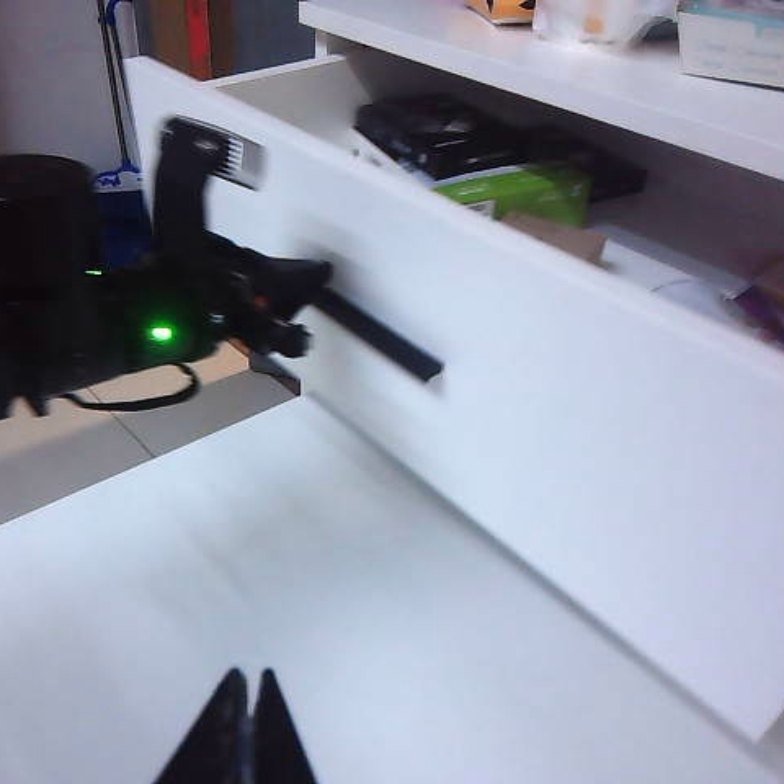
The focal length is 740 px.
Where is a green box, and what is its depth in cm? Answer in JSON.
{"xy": [552, 191], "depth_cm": 60.1}
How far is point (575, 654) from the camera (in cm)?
53.0
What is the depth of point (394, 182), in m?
0.422
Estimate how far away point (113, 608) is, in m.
0.551
